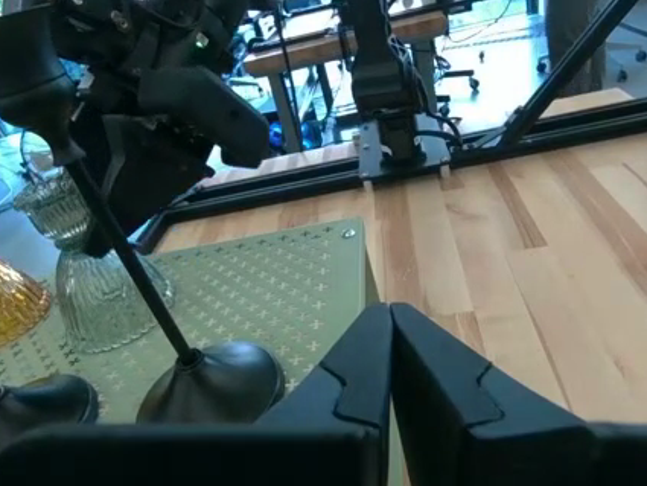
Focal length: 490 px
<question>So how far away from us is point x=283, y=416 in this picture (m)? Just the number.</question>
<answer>0.060</answer>
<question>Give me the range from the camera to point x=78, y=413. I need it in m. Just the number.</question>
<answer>0.247</answer>
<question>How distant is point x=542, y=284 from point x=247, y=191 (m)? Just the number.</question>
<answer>0.482</answer>
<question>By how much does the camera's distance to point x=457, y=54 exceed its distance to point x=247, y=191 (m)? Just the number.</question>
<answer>3.084</answer>
